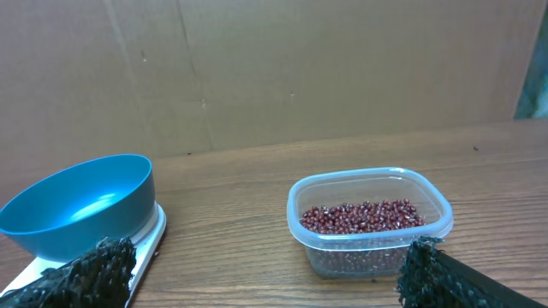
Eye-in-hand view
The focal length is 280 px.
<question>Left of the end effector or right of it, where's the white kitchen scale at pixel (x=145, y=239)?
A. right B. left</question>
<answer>B</answer>
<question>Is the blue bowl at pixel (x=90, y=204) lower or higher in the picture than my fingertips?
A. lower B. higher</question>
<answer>B</answer>
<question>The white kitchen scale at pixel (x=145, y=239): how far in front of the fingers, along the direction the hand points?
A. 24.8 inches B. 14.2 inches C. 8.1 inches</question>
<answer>C</answer>
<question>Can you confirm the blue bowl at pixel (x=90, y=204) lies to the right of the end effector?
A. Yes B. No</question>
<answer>B</answer>
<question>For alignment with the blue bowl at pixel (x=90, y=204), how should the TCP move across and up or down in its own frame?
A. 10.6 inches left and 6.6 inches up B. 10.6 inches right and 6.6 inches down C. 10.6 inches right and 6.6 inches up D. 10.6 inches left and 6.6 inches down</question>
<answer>D</answer>
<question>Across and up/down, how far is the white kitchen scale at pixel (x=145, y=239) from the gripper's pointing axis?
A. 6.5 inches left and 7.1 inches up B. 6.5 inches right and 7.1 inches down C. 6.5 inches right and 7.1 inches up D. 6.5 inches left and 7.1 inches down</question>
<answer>D</answer>
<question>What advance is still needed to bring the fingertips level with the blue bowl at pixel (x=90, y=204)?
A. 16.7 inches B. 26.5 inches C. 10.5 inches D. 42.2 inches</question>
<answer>C</answer>
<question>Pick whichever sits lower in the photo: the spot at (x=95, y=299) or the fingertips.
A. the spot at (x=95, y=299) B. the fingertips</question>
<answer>A</answer>
